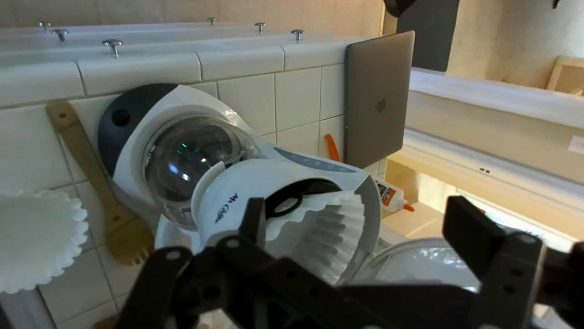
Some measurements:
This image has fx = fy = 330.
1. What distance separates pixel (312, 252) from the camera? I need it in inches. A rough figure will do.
About 15 in.
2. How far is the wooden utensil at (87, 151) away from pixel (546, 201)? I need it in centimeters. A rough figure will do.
Estimated: 161 cm.
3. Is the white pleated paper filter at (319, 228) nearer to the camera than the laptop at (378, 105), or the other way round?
The white pleated paper filter is nearer.
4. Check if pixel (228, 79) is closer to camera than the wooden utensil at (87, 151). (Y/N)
N.
